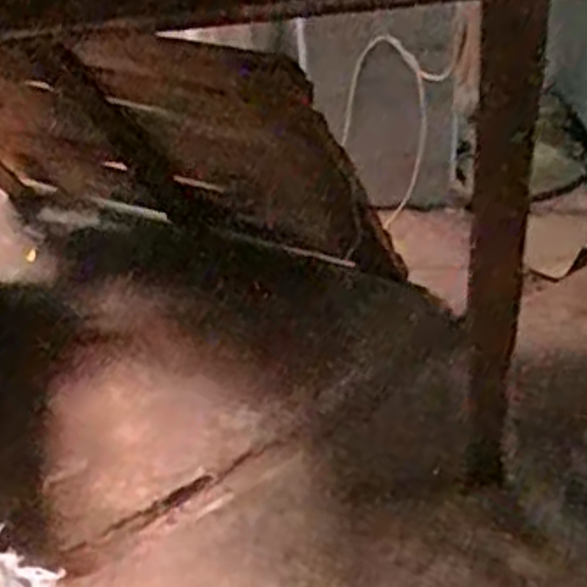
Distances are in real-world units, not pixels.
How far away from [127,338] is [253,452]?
31.6 centimetres

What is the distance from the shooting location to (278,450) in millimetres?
1445

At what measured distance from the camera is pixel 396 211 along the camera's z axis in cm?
180.8

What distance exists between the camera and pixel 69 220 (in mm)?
1944

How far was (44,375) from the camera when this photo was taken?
1.589 m

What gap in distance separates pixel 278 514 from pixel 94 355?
0.422 meters

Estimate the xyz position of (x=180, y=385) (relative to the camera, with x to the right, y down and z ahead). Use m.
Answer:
(-0.177, 0.143, 1.541)

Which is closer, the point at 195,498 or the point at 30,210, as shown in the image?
the point at 195,498

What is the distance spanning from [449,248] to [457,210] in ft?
0.416

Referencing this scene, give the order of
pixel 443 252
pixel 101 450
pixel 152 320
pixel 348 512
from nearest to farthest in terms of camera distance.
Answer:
1. pixel 348 512
2. pixel 101 450
3. pixel 152 320
4. pixel 443 252

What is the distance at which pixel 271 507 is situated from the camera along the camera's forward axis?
139.2 centimetres

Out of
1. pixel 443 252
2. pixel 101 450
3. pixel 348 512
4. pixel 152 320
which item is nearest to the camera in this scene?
pixel 348 512

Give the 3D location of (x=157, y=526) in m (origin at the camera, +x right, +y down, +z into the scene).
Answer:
(-0.191, 0.326, 1.400)

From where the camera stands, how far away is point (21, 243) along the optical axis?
6.315ft

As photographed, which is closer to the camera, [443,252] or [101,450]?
[101,450]

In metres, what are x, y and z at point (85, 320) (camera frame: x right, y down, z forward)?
(-0.359, 0.047, 1.690)

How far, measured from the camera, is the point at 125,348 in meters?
1.601

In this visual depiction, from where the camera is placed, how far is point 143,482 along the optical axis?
1.455 m

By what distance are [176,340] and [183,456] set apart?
0.201 metres

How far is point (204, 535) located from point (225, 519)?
0.036 meters

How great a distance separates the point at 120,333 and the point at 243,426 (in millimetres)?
302

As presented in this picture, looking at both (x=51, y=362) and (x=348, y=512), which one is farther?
(x=51, y=362)

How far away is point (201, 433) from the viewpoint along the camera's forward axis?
1506 mm
